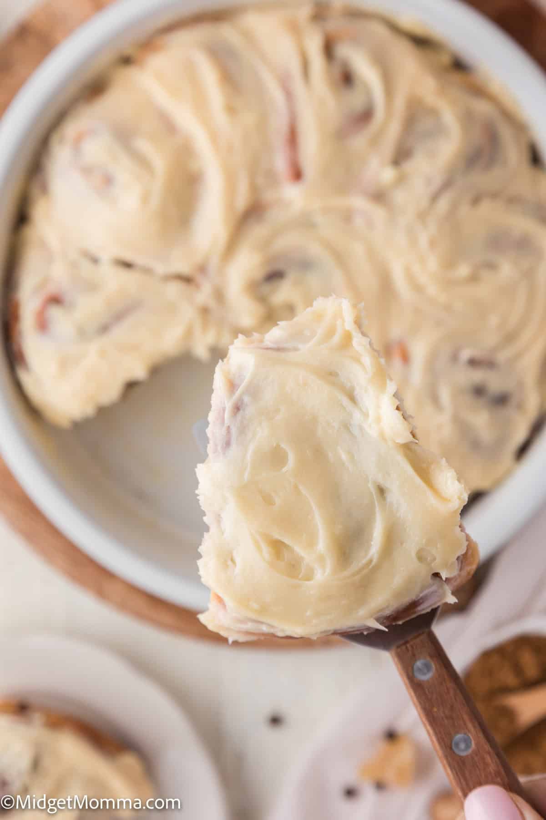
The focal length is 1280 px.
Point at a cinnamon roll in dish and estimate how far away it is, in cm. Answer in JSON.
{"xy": [322, 489], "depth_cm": 38.8}
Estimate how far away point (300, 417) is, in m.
0.389
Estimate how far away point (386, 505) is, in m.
0.386
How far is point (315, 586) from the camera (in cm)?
38.7
